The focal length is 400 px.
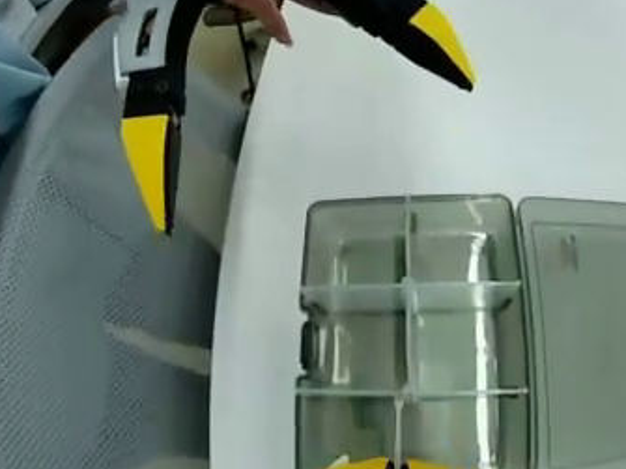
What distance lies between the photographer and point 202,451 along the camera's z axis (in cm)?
27.8

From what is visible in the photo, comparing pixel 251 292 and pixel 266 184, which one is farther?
pixel 266 184

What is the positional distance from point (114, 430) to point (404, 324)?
0.225 metres

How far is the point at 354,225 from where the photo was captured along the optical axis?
241mm

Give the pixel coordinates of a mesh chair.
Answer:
[81, 391]

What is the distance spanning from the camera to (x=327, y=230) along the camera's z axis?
0.236 metres

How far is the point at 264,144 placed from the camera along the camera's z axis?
32.0cm

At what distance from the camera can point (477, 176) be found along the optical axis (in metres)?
0.255

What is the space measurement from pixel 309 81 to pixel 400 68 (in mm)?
81

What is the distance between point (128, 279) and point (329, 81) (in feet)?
0.756

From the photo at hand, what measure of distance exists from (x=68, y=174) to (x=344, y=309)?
0.215 metres

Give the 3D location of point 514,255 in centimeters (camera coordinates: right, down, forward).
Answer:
(10.8, 0.9, 19.3)

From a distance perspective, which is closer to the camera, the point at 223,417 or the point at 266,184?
the point at 223,417

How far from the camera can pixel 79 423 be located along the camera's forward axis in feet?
0.731

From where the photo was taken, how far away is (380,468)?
0.295ft

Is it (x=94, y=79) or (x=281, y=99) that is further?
(x=281, y=99)

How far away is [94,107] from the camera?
248 millimetres

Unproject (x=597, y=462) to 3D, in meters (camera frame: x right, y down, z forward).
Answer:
(0.142, 0.117, 0.139)
